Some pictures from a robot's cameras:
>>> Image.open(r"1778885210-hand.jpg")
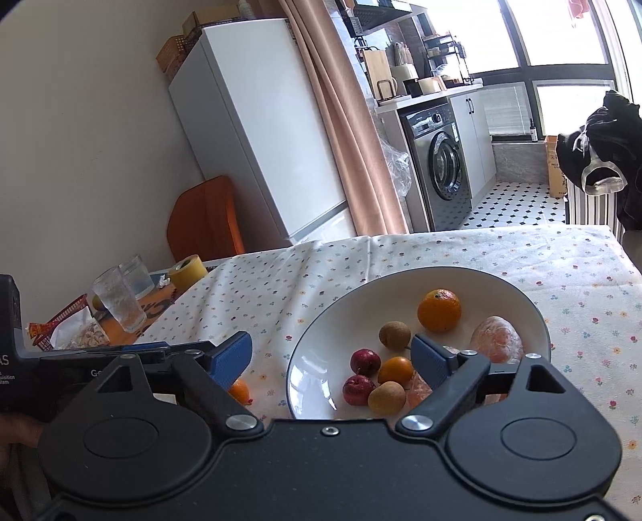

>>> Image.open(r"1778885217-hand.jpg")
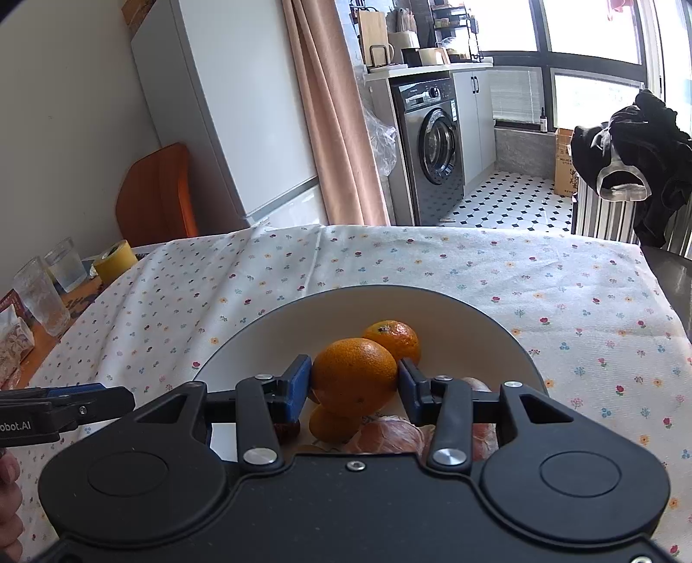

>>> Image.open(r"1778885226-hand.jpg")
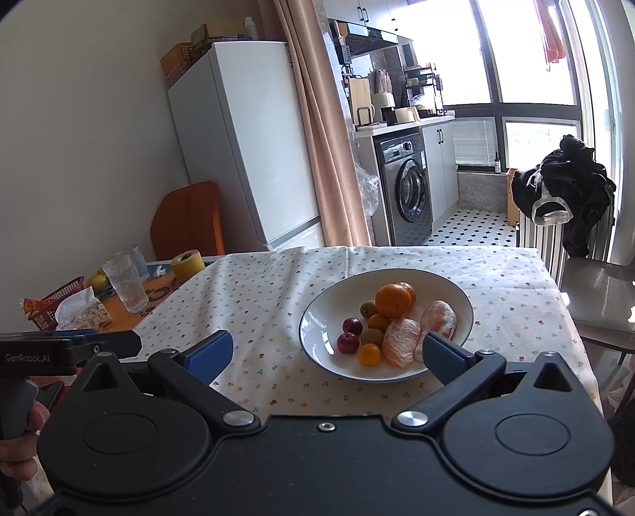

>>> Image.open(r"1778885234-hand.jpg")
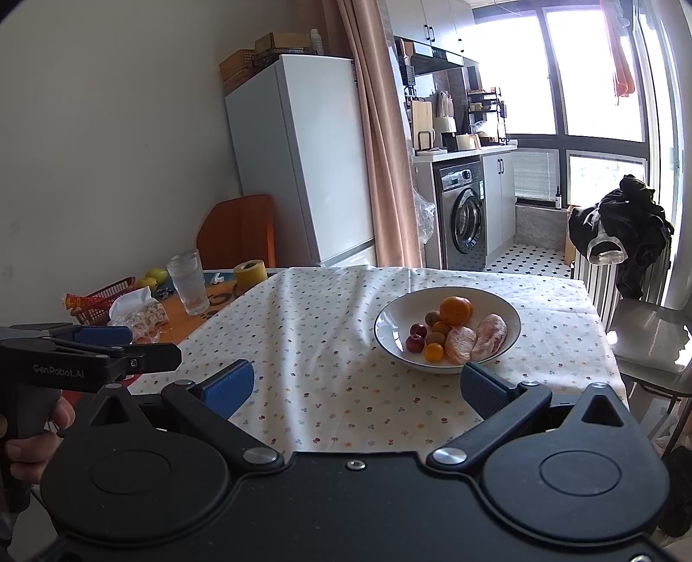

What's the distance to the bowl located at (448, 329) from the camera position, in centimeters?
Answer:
43.8
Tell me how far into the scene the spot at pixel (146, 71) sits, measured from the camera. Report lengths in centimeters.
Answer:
101.2
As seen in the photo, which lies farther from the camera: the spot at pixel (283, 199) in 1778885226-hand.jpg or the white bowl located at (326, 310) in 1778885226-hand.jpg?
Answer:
spot at pixel (283, 199) in 1778885226-hand.jpg
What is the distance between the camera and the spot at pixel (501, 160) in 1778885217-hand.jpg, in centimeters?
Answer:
226.8
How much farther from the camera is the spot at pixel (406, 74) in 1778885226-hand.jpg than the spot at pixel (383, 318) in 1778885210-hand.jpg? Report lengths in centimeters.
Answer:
206.1
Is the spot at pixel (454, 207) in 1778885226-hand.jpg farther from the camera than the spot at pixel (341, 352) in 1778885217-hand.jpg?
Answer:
Yes.
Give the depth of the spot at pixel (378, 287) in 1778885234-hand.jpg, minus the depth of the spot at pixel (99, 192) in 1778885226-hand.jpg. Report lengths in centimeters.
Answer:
-40.6
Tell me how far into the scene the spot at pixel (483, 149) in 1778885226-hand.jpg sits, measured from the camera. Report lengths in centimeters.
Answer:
233.5
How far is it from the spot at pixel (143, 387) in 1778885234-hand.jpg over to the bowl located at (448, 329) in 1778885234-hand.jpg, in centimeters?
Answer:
49.3
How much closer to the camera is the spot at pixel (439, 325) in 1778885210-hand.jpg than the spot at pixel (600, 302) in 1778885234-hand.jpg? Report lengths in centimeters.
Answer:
82.2
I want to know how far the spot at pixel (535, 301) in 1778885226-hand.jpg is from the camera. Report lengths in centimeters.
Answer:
32.9
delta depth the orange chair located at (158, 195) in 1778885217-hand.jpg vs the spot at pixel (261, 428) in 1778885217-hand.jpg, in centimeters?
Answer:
91.1
